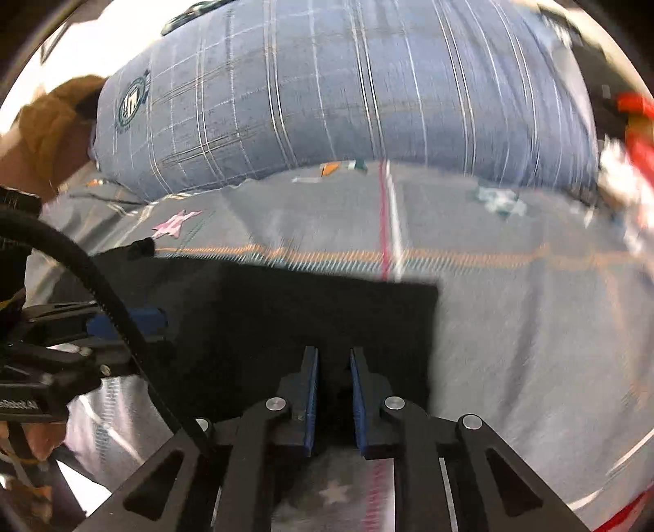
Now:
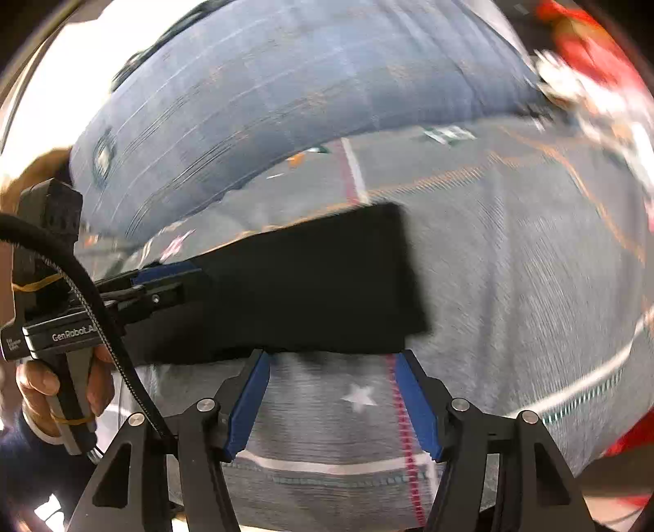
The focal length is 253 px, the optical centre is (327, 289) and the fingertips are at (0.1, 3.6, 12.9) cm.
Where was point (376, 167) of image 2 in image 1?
[419, 217]
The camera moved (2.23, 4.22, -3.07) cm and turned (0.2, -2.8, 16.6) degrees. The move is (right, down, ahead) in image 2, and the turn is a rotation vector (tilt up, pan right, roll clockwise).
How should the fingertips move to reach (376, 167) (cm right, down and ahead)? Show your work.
Same point in image 1: (419, 217)
Lens distortion: large, but it has little effect on this depth
Corrected for the turn = (419, 217) rotated by (-0.2, 2.8, -16.6) degrees = (408, 191)
Disparity in x = 408 - 376 = 32 px
Pixels from centre = 408 - 327 = 81 px
Depth = (focal length * move right - pixels from centre * move ahead) / disparity = (253 * 2.23 - 81 * (-3.07)) / 32 = (564.19 - (-248.67)) / 32 = 812.86 / 32 = 25.4 cm
Right of the camera ~ 5.4 cm
Down from the camera ~ -13.6 cm
From the fingertips = (right, down, depth) - fingertips = (5.4, -13.6, 25.4) - (0.1, 3.6, 12.9) = (5.3, -17.2, 12.5) cm
Between the fingers? no
